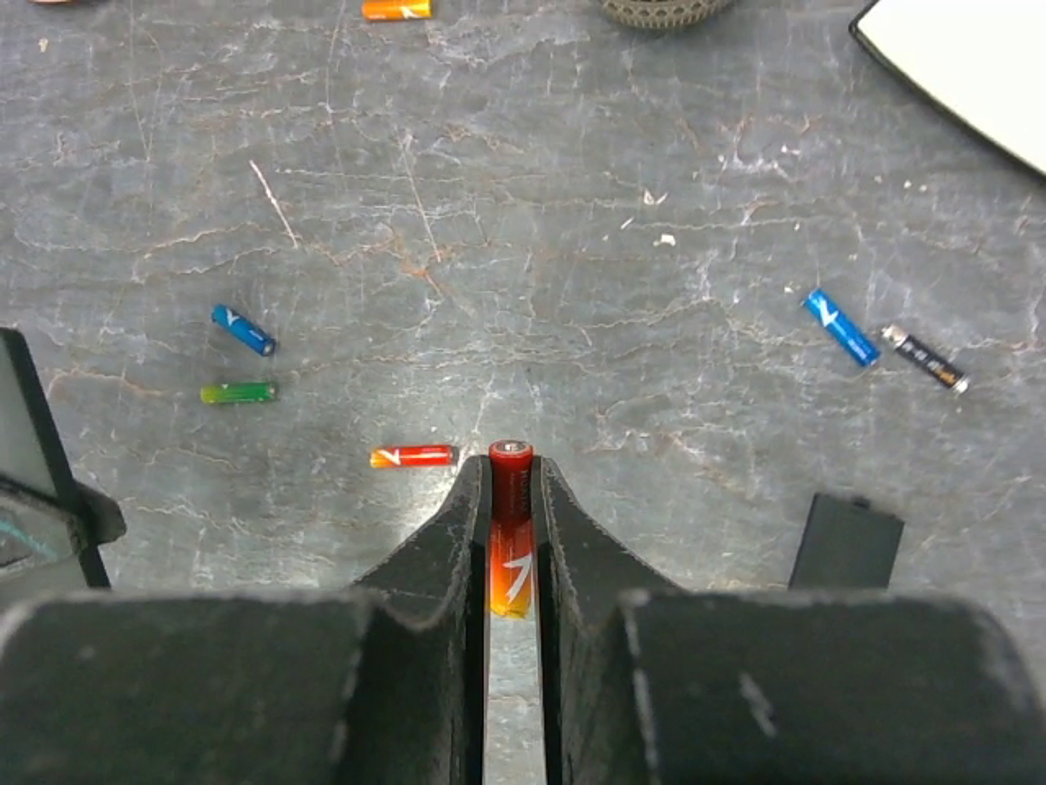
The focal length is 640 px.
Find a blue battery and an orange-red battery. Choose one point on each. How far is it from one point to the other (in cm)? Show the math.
Blue battery: pixel (819, 303), depth ≈ 29.9 cm
Orange-red battery: pixel (412, 457), depth ≈ 32.5 cm
Gap in the image plane ≈ 20.9 cm
Depth gap = 32.5 - 29.9 = 2.6 cm
Straight-line distance = sqrt(gap in the image plane^2 + depth gap^2) = sqrt(20.9^2 + 2.6^2) = 21.1 cm
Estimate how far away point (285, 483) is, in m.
0.347
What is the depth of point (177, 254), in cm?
38.7
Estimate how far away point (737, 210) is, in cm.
32.4
